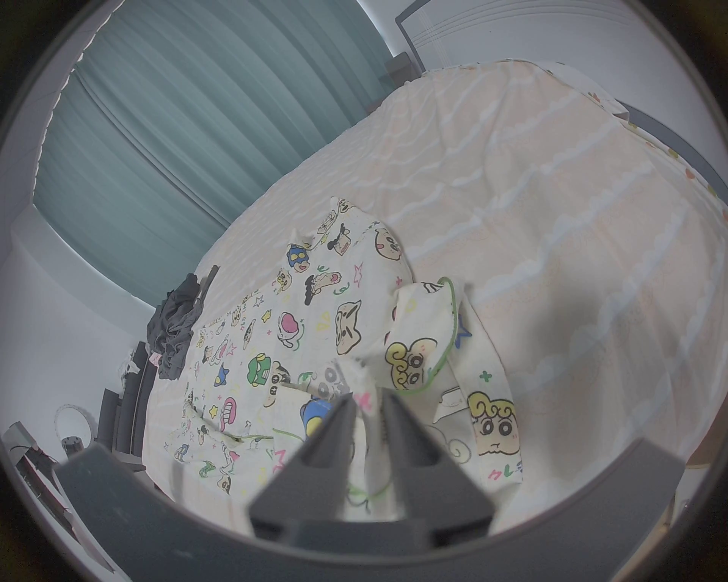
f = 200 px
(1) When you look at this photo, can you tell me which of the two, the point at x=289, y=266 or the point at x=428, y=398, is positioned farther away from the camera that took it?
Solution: The point at x=289, y=266 is more distant.
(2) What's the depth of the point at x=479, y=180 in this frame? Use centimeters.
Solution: Estimated at 20.2 cm.
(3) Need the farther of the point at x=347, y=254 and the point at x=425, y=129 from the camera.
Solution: the point at x=425, y=129
